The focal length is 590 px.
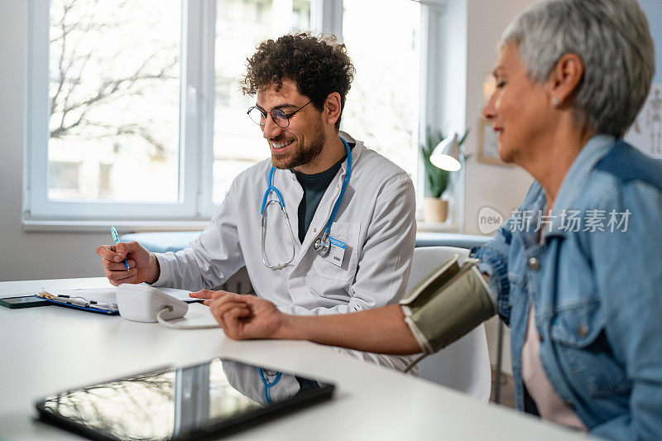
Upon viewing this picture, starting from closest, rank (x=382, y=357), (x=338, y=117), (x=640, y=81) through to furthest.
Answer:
1. (x=640, y=81)
2. (x=382, y=357)
3. (x=338, y=117)

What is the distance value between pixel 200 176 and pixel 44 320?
234cm

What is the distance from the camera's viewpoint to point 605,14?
2.82 feet

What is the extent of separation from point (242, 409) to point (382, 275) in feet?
3.17

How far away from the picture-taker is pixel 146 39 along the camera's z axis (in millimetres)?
3279

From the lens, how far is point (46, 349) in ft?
3.14

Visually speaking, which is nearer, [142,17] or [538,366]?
[538,366]

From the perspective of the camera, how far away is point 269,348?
37.6 inches

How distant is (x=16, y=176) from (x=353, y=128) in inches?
87.5

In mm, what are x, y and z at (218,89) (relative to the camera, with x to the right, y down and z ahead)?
(-673, -779, 3510)

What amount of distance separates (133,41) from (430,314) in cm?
280

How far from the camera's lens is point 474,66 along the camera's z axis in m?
4.47

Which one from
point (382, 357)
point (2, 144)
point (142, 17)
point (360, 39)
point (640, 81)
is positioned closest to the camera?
point (640, 81)

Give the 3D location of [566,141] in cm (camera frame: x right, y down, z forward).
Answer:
(37, -12, 93)

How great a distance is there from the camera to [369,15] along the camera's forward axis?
4238mm

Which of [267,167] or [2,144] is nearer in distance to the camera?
[267,167]

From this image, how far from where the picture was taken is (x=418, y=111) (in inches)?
182

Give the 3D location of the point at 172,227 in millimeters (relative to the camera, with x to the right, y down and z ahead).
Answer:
(-841, 40, 3127)

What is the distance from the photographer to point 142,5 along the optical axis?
3260mm

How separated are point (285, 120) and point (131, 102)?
175cm

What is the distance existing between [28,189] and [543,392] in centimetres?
276

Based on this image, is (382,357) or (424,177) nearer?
(382,357)

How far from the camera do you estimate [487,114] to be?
1.03 metres
